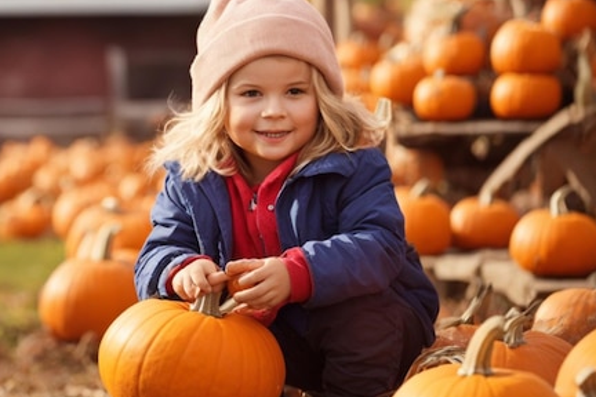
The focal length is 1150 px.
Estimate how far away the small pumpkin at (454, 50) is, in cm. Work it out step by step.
Endpoints: (422, 53), (486, 53)
Real size ~ 36.5 cm
Apparent size = 486 - 422 = 64 px
Depth = focal length * real size / apparent size = 1150 * 36.5 / 64 = 655.9 cm
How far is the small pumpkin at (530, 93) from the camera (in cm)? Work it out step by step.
Endpoints: (489, 95), (561, 96)
Real size ~ 38.1 cm
Apparent size = sqrt((561 - 489)**2 + (96 - 95)**2) = 72 px
Depth = focal length * real size / apparent size = 1150 * 38.1 / 72 = 608.5 cm
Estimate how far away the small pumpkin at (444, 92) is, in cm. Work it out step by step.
Endpoints: (412, 95), (476, 95)
Real size ~ 35.9 cm
Apparent size = 476 - 412 = 64 px
Depth = focal length * real size / apparent size = 1150 * 35.9 / 64 = 645.1 cm
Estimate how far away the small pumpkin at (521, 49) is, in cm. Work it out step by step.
Endpoints: (490, 46), (561, 46)
Real size ~ 37.9 cm
Apparent size = 561 - 490 = 71 px
Depth = focal length * real size / apparent size = 1150 * 37.9 / 71 = 613.9 cm
